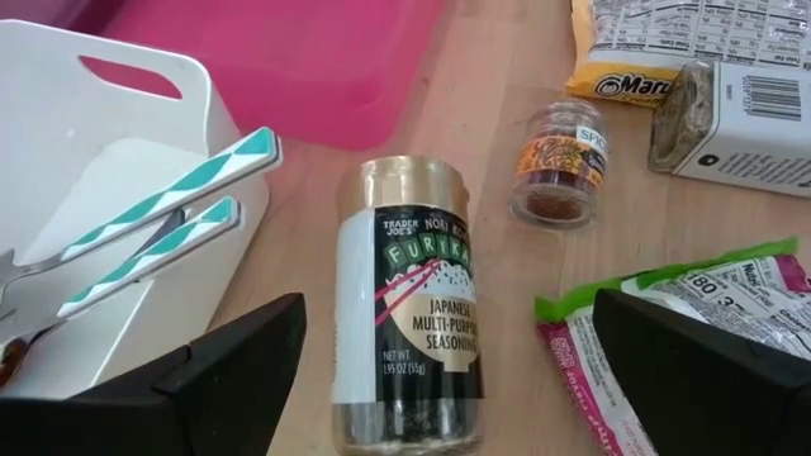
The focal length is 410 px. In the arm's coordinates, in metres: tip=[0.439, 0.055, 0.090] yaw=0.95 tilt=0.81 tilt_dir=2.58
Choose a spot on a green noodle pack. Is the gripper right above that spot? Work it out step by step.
Green noodle pack: at (710, 304)
Where the gripper would land: (445, 333)
Gap right in the picture ~ 0.104 m
Gap up in the picture ~ 0.013 m
Picture right, in the arm's axes = (cos(yaw), sin(yaw)) = (cos(0.95), sin(0.95)) = (0.582, 0.813)
Picture up, in the arm's axes = (-sin(yaw), cos(yaw)) = (-0.813, 0.582)
Move = gap right * picture right + gap up * picture up = 0.104 * (0.582, 0.813) + 0.013 * (-0.813, 0.582) = (0.050, 0.092) m
Target = tip + move = (0.439, 0.055) + (0.050, 0.092) = (0.489, 0.147) m
Length of the move = sqrt(0.050**2 + 0.092**2) = 0.105 m
Lined up (within 0.02 m)? 0.105 >= 0.02, so no
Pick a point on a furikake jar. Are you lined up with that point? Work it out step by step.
Furikake jar: at (412, 304)
Where the gripper would land: (445, 333)
Gap right in the picture ~ -0.011 m
Gap up in the picture ~ 0.010 m
Picture right, in the arm's axes = (cos(yaw), sin(yaw)) = (cos(0.95), sin(0.95)) = (0.582, 0.813)
Picture up, in the arm's axes = (-sin(yaw), cos(yaw)) = (-0.813, 0.582)
Move = gap right * picture right + gap up * picture up = -0.011 * (0.582, 0.813) + 0.010 * (-0.813, 0.582) = (-0.015, -0.003) m
Target = tip + move = (0.439, 0.055) + (-0.015, -0.003) = (0.424, 0.052) m
Length of the move = sqrt((-0.015)**2 + (-0.003)**2) = 0.015 m
Lined up (within 0.02 m)? 0.015 < 0.02, so yes
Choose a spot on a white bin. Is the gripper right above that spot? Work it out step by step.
White bin: at (76, 165)
Where the gripper would land: (445, 333)
Gap right in the picture ~ -0.215 m
Gap up in the picture ~ 0.113 m
Picture right, in the arm's axes = (cos(yaw), sin(yaw)) = (cos(0.95), sin(0.95)) = (0.582, 0.813)
Picture up, in the arm's axes = (-sin(yaw), cos(yaw)) = (-0.813, 0.582)
Move = gap right * picture right + gap up * picture up = -0.215 * (0.582, 0.813) + 0.113 * (-0.813, 0.582) = (-0.217, -0.109) m
Target = tip + move = (0.439, 0.055) + (-0.217, -0.109) = (0.222, -0.054) m
Length of the move = sqrt((-0.217)**2 + (-0.109)**2) = 0.243 m
Lined up (within 0.02 m)? 0.243 >= 0.02, so no
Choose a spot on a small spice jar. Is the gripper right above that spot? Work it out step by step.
Small spice jar: at (556, 165)
Where the gripper would land: (445, 333)
Gap right in the picture ~ 0.053 m
Gap up in the picture ~ 0.075 m
Picture right, in the arm's axes = (cos(yaw), sin(yaw)) = (cos(0.95), sin(0.95)) = (0.582, 0.813)
Picture up, in the arm's axes = (-sin(yaw), cos(yaw)) = (-0.813, 0.582)
Move = gap right * picture right + gap up * picture up = 0.053 * (0.582, 0.813) + 0.075 * (-0.813, 0.582) = (-0.030, 0.087) m
Target = tip + move = (0.439, 0.055) + (-0.030, 0.087) = (0.409, 0.142) m
Length of the move = sqrt((-0.030)**2 + 0.087**2) = 0.092 m
Lined up (within 0.02 m)? 0.092 >= 0.02, so no
